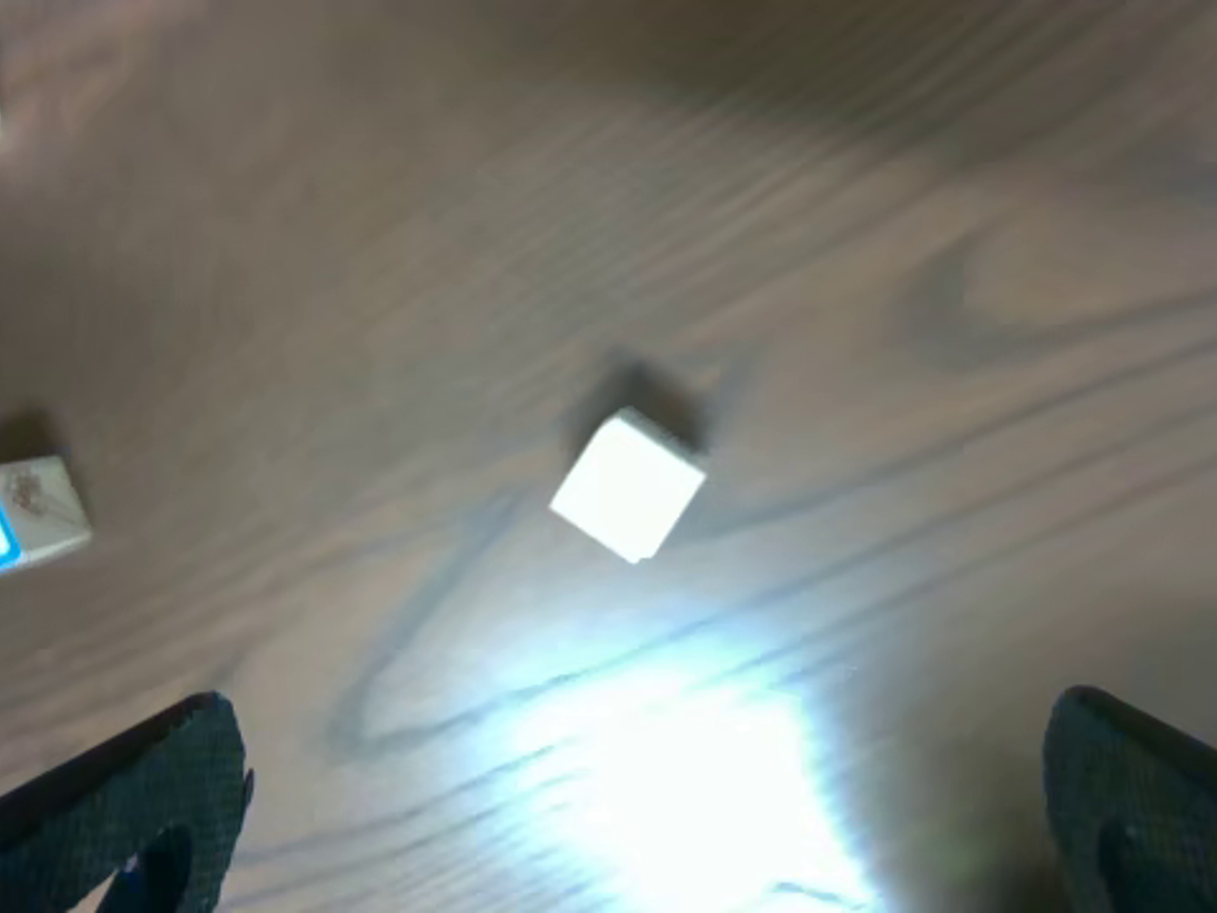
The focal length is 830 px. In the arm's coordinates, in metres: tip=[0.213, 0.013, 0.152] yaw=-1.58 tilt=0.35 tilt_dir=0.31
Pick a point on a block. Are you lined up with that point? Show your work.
Block: pixel (630, 485)
Spot straight below the gripper: (694, 514)
Gap right in the image ~ -0.017 m
Gap up in the image ~ 0.013 m
Image right, in the arm's axes = (cos(yaw), sin(yaw)) = (cos(-1.58), sin(-1.58)) = (-0.009, -1.000)
Image up, in the arm's axes = (-sin(yaw), cos(yaw)) = (1.000, -0.009)
Move = gap right * image right + gap up * image up = -0.017 * (-0.009, -1.000) + 0.013 * (1.000, -0.009) = (0.013, 0.017) m
Goal = tip + move = (0.213, 0.013) + (0.013, 0.017) = (0.226, 0.030) m
Length of the move = sqrt(0.013**2 + 0.017**2) = 0.021 m
Lined up (within 0.02 m)? 0.021 >= 0.02, so no
